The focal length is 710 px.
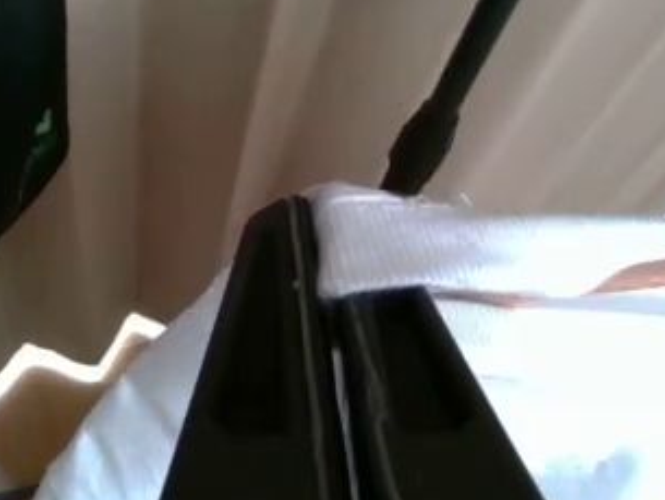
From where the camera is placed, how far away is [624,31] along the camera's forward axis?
0.863 m

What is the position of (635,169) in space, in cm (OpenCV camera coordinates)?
(49.8, -13.5, 122.2)

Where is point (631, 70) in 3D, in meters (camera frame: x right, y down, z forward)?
(0.382, -0.232, 0.949)

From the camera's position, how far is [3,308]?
912mm

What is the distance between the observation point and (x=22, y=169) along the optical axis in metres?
0.540

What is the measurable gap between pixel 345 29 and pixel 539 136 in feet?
1.375

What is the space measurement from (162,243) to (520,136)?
1.655 feet

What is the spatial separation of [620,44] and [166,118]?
55.4 cm

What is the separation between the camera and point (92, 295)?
0.965 metres

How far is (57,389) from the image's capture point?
3.580ft

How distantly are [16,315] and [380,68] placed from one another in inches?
23.18

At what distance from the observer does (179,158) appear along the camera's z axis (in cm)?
77.9

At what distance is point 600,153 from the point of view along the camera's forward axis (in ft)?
3.693

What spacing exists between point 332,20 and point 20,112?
12.49 inches

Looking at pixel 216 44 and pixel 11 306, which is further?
pixel 11 306

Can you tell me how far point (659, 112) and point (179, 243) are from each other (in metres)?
0.729

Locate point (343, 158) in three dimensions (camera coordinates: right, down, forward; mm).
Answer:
(10, -115, 884)

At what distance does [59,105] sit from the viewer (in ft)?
1.809

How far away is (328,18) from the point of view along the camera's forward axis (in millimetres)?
671
